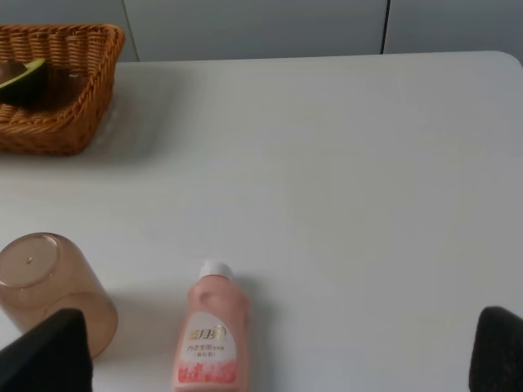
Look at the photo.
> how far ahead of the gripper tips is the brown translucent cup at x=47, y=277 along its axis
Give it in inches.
Approximately 7.5 in.
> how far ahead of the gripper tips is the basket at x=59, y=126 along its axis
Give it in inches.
Approximately 15.3 in.
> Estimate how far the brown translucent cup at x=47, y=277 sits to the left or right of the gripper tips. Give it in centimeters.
Best guess: 13.9 cm to the left.
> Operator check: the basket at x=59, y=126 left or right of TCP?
Looks like left.
